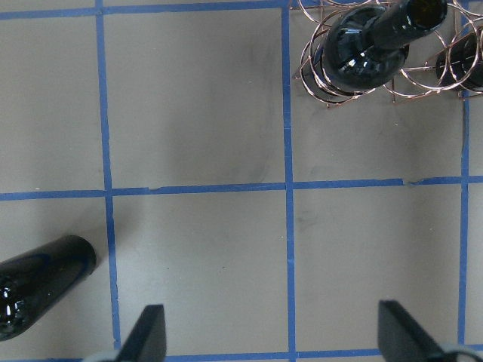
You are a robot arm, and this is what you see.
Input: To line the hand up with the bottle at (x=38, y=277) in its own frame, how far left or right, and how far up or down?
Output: Left by 22.1cm, down by 5.7cm.
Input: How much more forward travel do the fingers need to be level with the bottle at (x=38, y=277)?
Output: Around 18.9cm.
